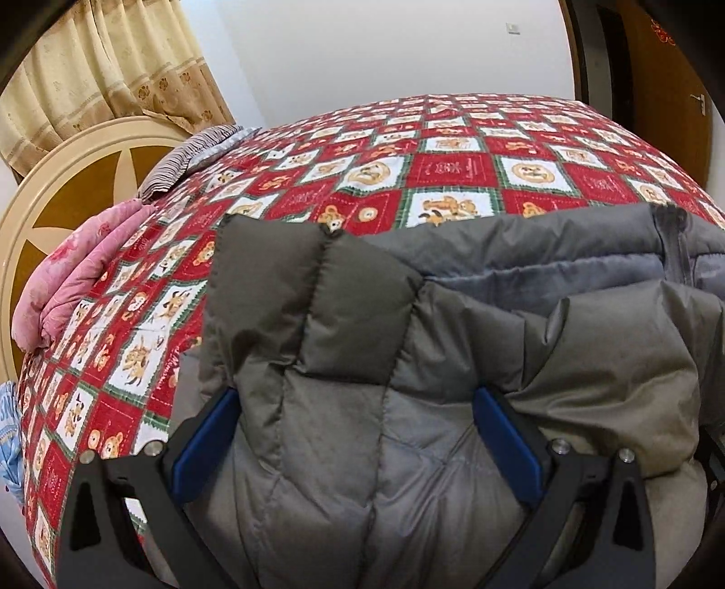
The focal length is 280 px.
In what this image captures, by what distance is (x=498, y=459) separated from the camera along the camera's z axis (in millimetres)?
76

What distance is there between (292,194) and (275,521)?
348 millimetres

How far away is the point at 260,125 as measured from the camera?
1.685 metres

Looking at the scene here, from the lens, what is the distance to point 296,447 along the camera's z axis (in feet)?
0.274

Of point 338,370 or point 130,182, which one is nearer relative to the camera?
point 338,370

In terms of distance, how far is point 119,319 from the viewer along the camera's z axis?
26.0 cm

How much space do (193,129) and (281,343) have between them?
165.3 centimetres

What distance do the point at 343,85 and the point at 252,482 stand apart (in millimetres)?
2113

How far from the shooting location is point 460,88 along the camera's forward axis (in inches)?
50.99

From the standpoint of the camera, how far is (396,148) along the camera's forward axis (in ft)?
1.116

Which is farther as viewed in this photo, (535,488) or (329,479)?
(329,479)

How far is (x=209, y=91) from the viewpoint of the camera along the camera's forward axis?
110.4 cm

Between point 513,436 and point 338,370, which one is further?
point 338,370

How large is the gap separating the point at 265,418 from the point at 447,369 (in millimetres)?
68

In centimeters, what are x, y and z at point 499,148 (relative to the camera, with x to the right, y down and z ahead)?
(18.5, -20.8, 27.9)

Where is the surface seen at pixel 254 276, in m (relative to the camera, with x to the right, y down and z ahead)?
(-0.036, -0.012, 0.096)

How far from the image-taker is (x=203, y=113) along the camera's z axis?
112.3cm

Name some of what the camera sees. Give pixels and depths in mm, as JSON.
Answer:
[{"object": "grey puffer jacket", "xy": [453, 363], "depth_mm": 98}, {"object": "bed", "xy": [407, 149], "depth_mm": 326}]
